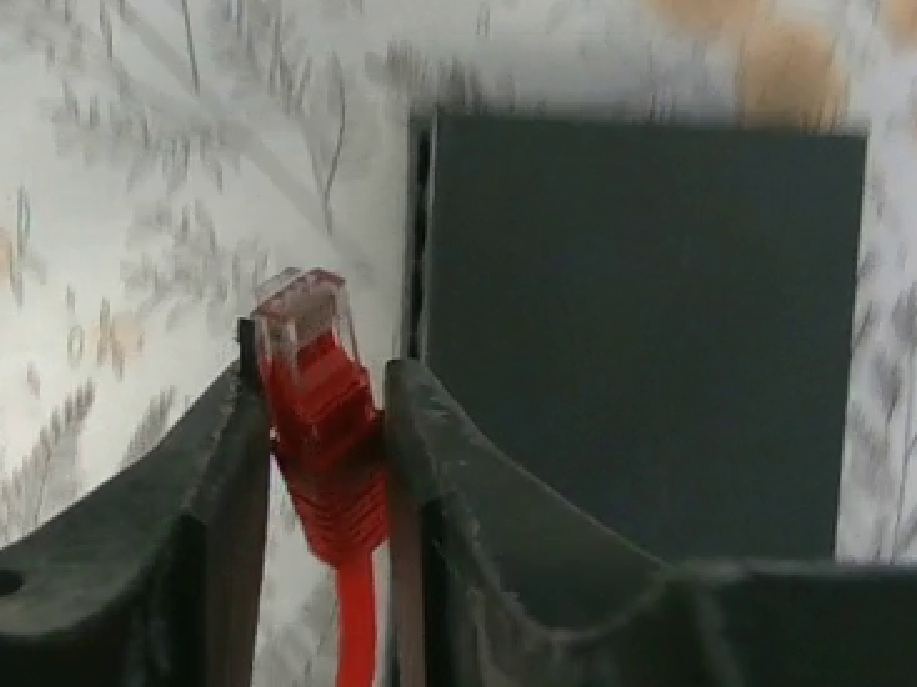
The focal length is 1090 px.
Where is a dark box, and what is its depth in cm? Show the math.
Position in the image: (633, 253)
Endpoints: (406, 327), (847, 353)
Size in the image = sqrt((847 - 406)**2 + (353 - 327)**2) = 442 px
Actual size ~ 10.1 cm
Distance from the camera = focal length * actual size / size in the image = 1090 * 10.1 / 442 = 24.9 cm
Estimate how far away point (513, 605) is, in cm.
6.5
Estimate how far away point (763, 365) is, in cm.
23.9
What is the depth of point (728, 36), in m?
0.258
